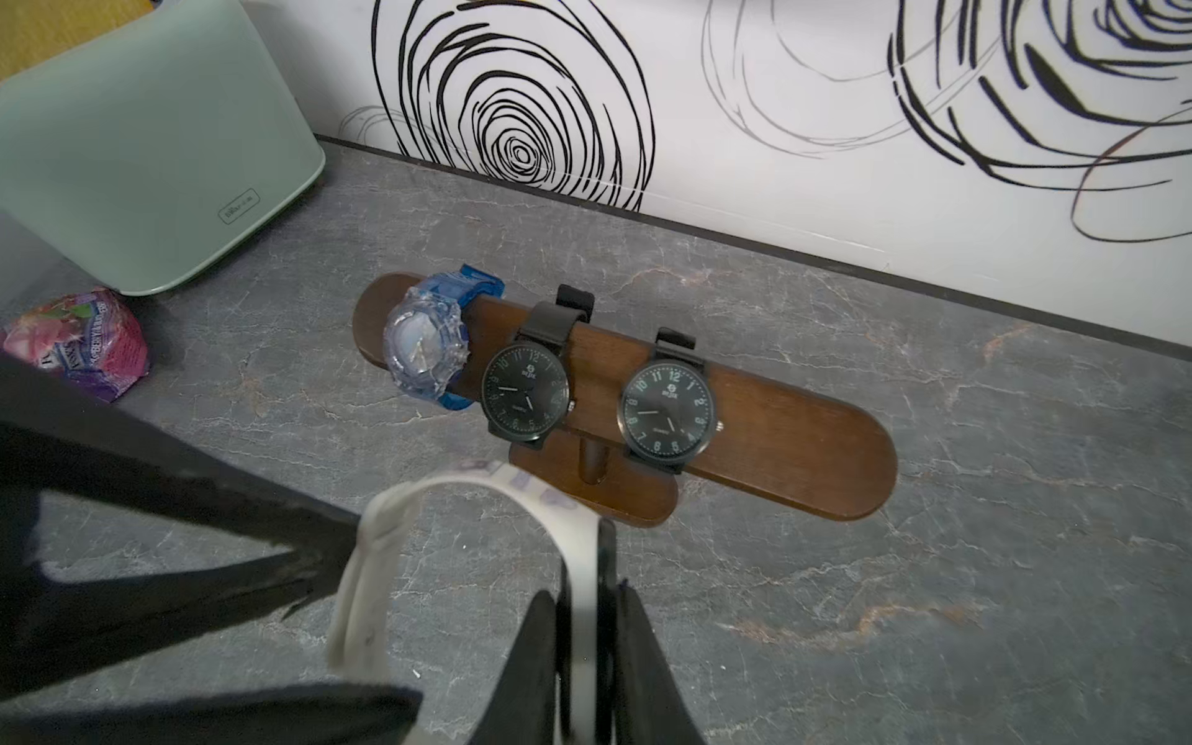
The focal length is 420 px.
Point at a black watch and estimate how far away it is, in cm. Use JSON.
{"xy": [528, 401], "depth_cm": 17.9}
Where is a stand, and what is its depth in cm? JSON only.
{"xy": [801, 448], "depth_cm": 17.0}
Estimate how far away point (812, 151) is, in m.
0.38
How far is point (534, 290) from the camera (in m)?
0.40
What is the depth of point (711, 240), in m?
0.44
